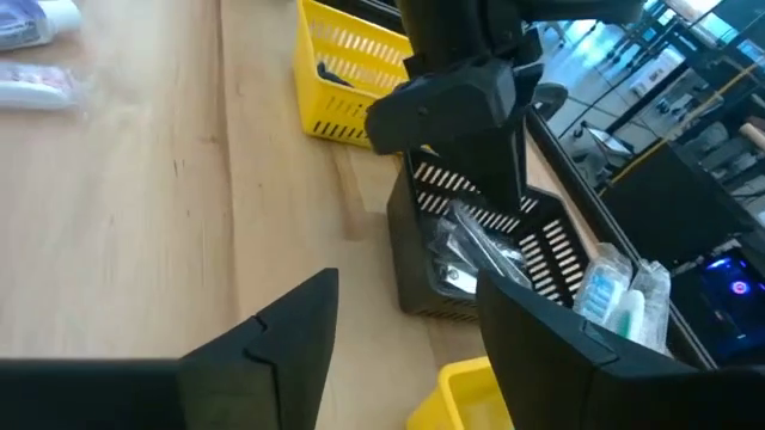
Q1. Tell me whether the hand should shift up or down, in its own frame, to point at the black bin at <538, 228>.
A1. Down.

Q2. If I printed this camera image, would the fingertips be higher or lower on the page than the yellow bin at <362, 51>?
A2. Lower.

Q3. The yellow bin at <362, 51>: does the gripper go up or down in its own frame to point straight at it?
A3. Up.

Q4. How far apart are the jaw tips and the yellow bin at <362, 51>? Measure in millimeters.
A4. 306 mm.

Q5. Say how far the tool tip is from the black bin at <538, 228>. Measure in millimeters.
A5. 248 mm.

